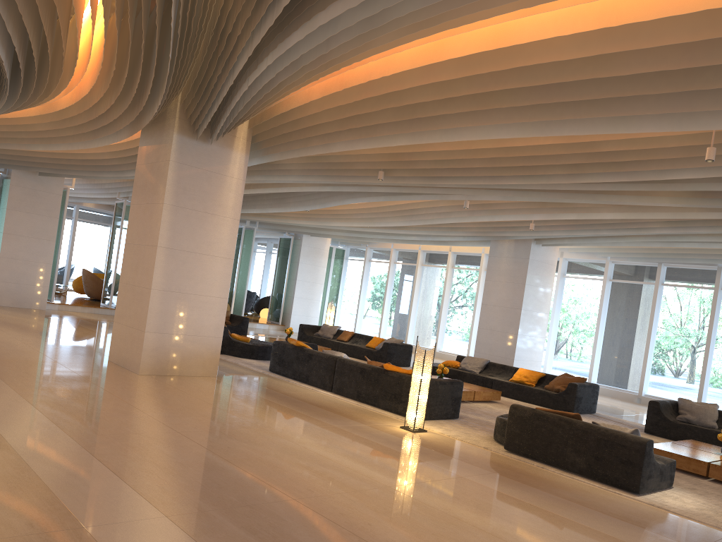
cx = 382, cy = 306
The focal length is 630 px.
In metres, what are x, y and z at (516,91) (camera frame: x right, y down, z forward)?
(1.32, -2.13, 6.19)

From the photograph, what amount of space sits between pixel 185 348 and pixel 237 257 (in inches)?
475

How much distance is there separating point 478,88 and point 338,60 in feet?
4.64

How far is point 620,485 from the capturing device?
251 inches

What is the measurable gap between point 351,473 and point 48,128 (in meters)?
9.40

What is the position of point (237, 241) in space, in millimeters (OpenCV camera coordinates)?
(-4920, -2246, 21261)

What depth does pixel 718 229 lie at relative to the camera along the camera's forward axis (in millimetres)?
10238

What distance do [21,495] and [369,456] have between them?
3193mm

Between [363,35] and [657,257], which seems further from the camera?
[657,257]

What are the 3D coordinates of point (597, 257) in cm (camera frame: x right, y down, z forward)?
(572, -133, 1664)

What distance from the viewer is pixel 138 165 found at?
32.3 ft

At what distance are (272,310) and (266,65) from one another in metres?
17.7

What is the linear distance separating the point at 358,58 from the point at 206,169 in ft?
12.9

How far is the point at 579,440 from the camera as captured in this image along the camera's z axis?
6.74m

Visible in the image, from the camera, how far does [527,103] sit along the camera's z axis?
6.10 metres

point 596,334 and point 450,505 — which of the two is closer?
point 450,505

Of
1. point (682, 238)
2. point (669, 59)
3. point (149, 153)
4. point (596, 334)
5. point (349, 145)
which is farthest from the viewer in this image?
point (596, 334)

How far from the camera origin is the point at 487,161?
887 centimetres

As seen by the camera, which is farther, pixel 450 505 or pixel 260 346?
pixel 260 346

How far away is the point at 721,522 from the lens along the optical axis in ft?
18.8

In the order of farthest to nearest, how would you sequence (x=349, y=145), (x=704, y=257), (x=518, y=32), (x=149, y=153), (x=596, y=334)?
(x=596, y=334)
(x=704, y=257)
(x=149, y=153)
(x=349, y=145)
(x=518, y=32)

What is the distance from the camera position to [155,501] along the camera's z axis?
13.9ft

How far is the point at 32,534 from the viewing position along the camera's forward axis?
11.4 ft
